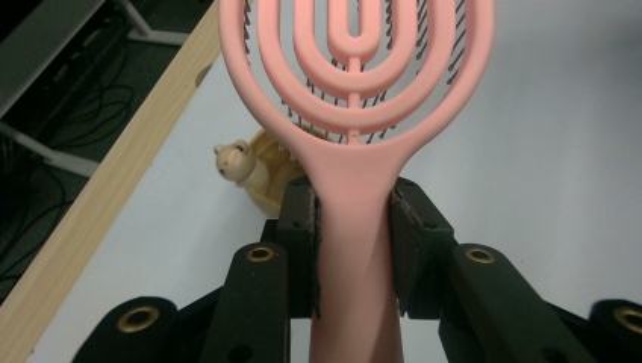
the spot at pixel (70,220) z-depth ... 38.6 cm
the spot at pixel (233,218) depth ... 31.2 cm
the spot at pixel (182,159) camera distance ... 36.0 cm
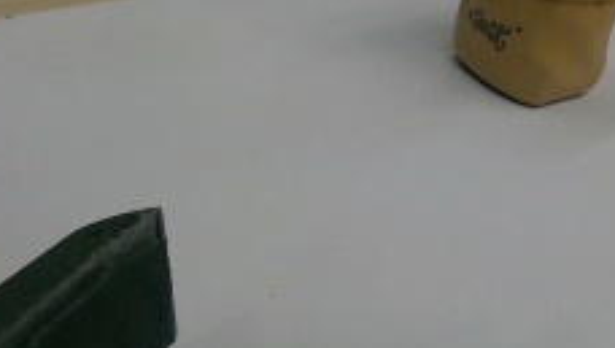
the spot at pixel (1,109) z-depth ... 27.8 cm
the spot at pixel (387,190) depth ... 23.9 cm
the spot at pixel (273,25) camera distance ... 36.0 cm
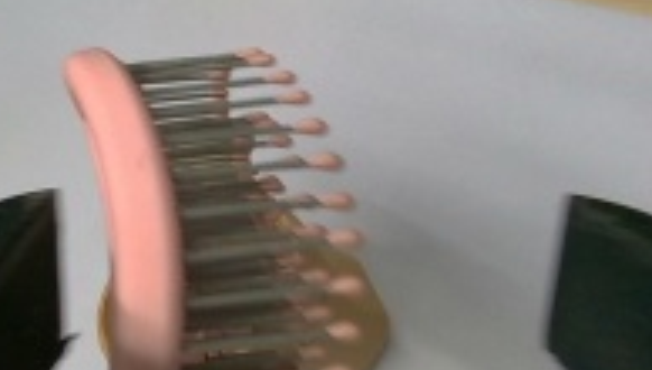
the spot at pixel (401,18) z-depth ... 36.9 cm
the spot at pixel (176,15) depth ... 43.7 cm
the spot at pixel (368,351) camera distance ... 26.5 cm
